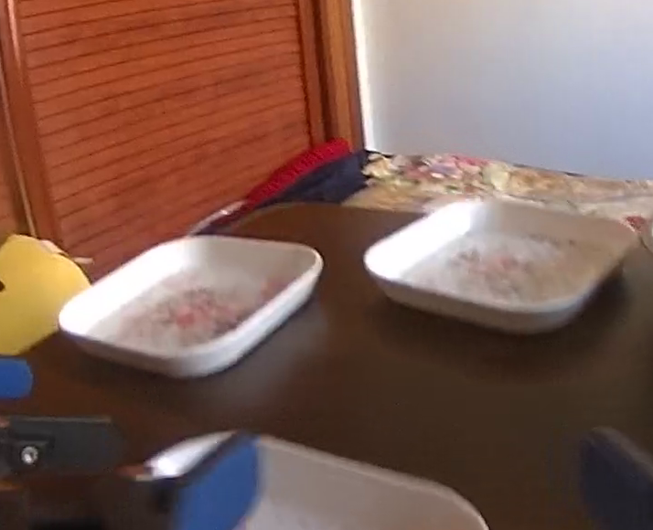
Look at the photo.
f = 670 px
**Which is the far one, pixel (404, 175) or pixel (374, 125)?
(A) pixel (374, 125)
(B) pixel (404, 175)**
(A) pixel (374, 125)

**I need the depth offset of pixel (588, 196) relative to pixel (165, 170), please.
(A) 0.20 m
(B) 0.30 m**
(A) 0.20 m

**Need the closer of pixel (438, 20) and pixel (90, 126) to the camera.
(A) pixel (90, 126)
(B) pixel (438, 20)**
(A) pixel (90, 126)

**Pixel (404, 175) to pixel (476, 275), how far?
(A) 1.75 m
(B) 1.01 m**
(B) 1.01 m

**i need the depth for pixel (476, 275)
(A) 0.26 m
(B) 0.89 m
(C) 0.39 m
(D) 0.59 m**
(C) 0.39 m

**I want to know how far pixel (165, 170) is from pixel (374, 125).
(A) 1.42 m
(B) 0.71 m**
(A) 1.42 m

